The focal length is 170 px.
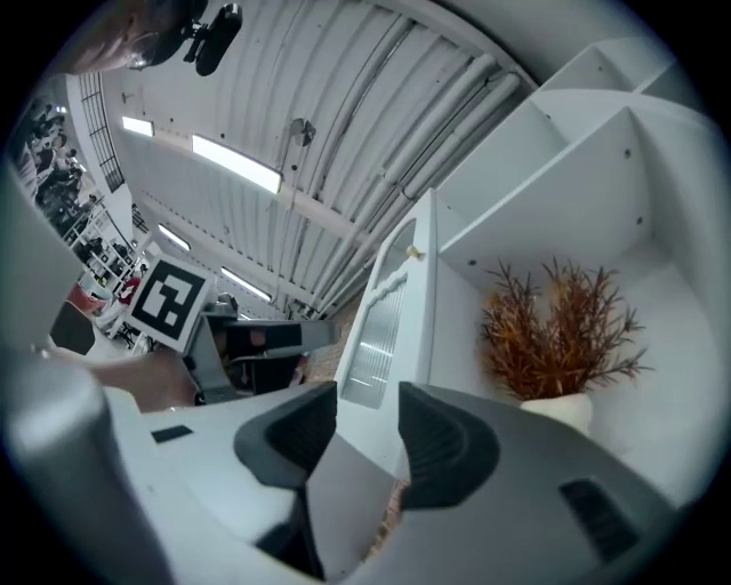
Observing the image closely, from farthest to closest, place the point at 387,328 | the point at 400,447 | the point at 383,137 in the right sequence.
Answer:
the point at 383,137 → the point at 387,328 → the point at 400,447

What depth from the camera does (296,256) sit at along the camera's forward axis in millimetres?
2588

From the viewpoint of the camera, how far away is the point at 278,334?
5.49 inches

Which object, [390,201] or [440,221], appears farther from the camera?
[390,201]

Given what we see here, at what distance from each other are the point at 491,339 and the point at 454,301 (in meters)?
0.09

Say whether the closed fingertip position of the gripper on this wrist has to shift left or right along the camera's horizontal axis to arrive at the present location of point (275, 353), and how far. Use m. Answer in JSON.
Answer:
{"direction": "left", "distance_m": 0.070}

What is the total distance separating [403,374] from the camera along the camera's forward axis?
0.621 feet

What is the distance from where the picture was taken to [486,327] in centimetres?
25.8

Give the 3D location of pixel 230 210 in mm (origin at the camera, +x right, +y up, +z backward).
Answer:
(-2056, 1289, -2093)

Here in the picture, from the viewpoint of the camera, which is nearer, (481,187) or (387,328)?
(387,328)

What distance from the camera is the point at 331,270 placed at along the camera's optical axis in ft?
6.34

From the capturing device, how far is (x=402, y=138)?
104.1 cm

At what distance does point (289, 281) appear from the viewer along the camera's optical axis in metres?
3.25

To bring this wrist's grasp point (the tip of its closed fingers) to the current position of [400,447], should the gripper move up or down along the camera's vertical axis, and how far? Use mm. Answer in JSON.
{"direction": "down", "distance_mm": 92}

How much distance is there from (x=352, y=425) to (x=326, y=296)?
7.579 feet

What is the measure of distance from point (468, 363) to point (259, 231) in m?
2.94

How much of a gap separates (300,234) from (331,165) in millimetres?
1056

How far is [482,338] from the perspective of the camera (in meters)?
0.25

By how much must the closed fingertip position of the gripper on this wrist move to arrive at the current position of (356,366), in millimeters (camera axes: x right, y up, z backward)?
(-9, -99, -245)

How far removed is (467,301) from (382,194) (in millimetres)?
1092

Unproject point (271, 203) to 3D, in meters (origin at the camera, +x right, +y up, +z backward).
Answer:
(-1.169, 1.142, -1.864)

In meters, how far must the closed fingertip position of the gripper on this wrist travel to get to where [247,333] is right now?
0.10

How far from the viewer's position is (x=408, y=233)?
512 millimetres

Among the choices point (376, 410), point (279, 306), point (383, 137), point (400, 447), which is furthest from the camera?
point (279, 306)

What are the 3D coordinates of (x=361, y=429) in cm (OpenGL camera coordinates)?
(-0.4, -18.0, -19.7)

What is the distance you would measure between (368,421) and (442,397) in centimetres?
17.4
